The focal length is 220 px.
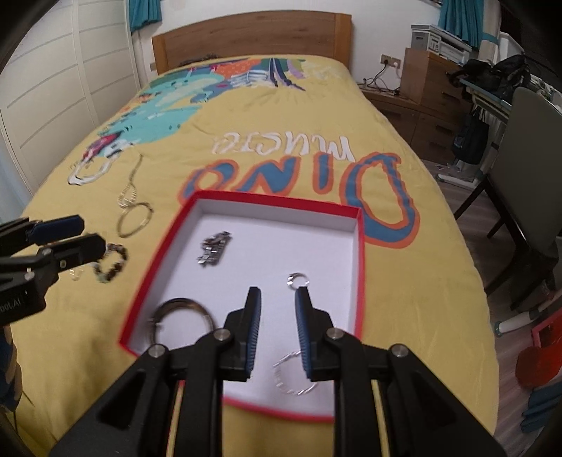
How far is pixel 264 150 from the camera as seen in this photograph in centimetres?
37.5

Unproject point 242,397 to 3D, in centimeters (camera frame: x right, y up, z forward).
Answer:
(-3.0, -13.7, 14.5)

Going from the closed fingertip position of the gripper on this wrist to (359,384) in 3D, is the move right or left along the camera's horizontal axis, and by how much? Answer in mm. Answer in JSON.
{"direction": "right", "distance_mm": 24}

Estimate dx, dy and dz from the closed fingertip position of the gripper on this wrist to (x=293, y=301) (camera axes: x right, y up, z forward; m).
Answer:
(0.014, -0.026, 0.073)

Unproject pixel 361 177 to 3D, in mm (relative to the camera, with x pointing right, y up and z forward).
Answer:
(134, 95, 318)

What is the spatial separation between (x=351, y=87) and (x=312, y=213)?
973 millimetres

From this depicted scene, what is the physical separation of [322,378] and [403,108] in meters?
1.575

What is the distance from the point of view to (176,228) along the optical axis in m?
0.231

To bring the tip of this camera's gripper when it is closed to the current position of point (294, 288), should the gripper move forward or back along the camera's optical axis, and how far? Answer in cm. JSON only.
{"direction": "forward", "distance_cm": 7.9}

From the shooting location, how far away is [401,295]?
198 mm

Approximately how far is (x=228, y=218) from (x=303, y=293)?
0.608 feet

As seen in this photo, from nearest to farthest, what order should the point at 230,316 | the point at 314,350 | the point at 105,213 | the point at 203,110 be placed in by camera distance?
the point at 314,350, the point at 230,316, the point at 105,213, the point at 203,110

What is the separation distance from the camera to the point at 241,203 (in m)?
0.257

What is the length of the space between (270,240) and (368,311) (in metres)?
0.133

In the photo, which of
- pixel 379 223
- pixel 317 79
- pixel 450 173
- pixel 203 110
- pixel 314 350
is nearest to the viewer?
pixel 314 350

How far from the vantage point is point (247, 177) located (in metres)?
0.319

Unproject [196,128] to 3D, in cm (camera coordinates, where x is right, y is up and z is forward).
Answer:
(-21.1, 27.8, 47.8)

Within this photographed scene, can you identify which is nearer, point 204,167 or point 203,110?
point 204,167

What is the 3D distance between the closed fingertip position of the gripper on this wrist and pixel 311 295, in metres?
0.084

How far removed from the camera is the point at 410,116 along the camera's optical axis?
109.0 cm

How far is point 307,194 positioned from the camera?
281 mm

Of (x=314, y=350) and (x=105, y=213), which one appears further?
(x=105, y=213)

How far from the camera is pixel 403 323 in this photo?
178 millimetres

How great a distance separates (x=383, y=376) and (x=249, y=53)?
178.1cm

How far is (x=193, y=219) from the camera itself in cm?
25.9

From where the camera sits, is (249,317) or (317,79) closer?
(249,317)

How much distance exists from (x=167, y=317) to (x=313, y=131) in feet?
1.457
